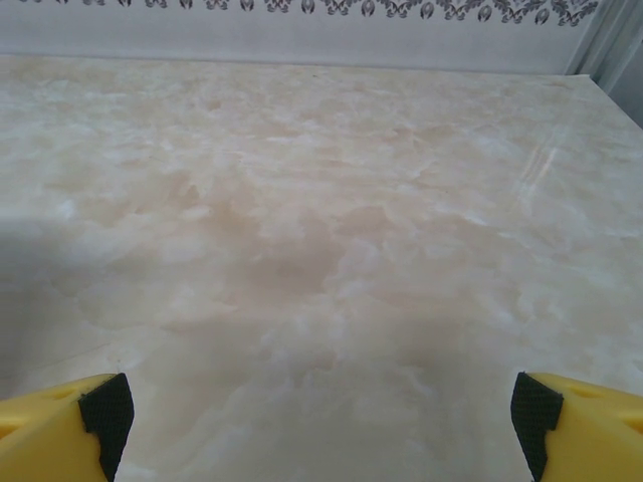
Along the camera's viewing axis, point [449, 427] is 167 millimetres out.
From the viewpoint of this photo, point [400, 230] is 245 millimetres away.
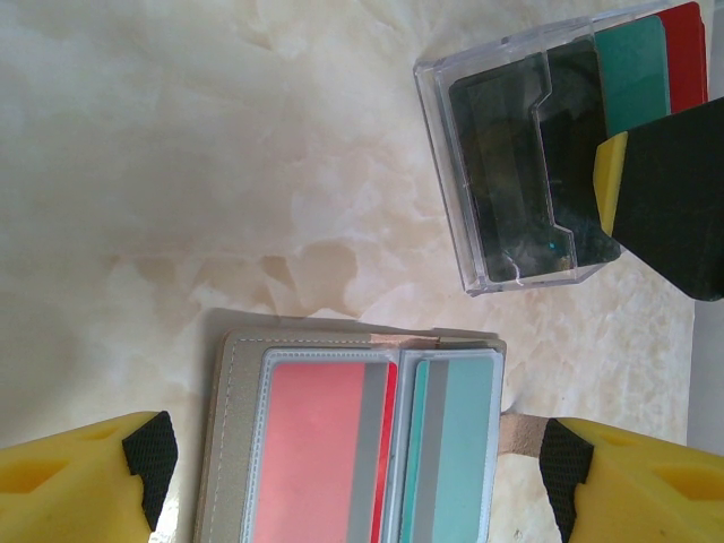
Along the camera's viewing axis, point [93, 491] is 67 millimetres out.
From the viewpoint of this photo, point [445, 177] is 199 millimetres away.
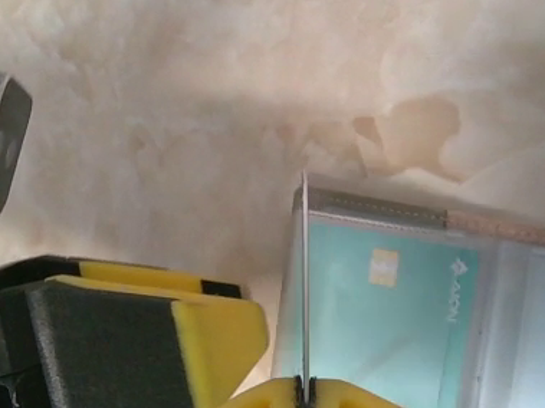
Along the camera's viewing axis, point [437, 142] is 176 millimetres out.
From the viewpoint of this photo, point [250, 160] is 231 millimetres away.
